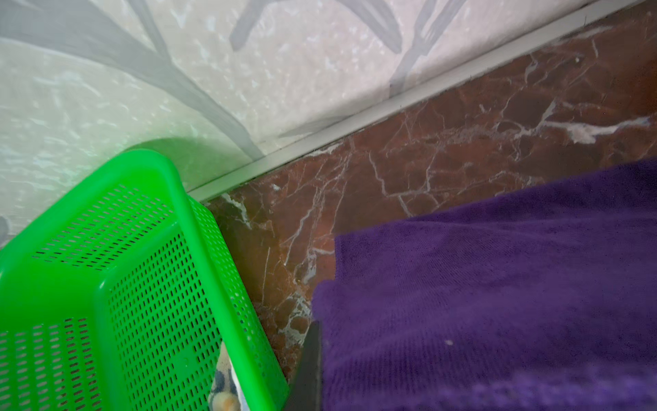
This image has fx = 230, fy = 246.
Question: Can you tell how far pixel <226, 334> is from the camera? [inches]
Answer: 6.4

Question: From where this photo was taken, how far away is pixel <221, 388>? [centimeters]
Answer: 23.1

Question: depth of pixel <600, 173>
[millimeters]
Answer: 215

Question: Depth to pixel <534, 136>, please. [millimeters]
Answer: 238

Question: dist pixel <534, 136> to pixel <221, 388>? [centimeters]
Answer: 39.8

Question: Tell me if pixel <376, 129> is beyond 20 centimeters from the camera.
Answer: yes

